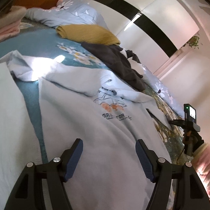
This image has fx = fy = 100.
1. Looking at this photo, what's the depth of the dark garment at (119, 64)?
Roughly 41.4 cm.
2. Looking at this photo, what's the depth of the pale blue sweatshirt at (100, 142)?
Roughly 14.1 cm.
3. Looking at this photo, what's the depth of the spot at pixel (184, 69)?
Roughly 215.1 cm.
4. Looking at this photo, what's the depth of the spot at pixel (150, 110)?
Roughly 34.4 cm.
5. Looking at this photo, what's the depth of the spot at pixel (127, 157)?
Roughly 15.3 cm.
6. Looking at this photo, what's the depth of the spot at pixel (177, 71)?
Roughly 239.9 cm.
